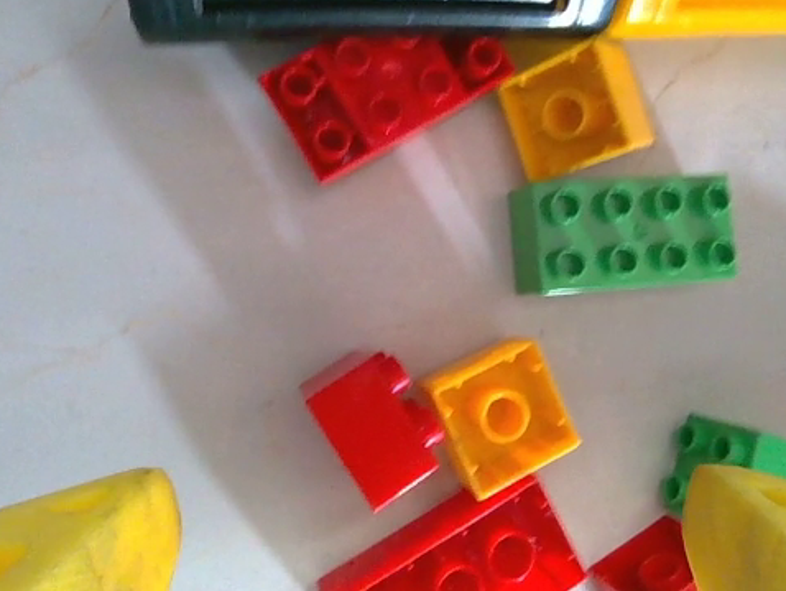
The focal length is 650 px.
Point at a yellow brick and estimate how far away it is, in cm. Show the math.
Position in the image: (497, 402)
Opposite edges: (474, 356), (525, 472)
Span in the image = √((525 - 474)² + (472 - 356)²) = 127 px
True span ≈ 3.3 cm
Distance from the camera = focal length × true span / span in the image = 650 × 3.3 / 127 = 16.9 cm
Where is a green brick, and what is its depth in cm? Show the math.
Position in the image: (586, 236)
Opposite edges: (513, 240), (731, 221)
Span in the image = √((731 - 513)² + (240 - 221)²) = 219 px
True span ≈ 6.5 cm
Distance from the camera = focal length × true span / span in the image = 650 × 6.5 / 219 = 19.3 cm
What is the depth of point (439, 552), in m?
0.17
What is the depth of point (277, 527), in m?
0.17
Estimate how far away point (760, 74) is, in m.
0.22
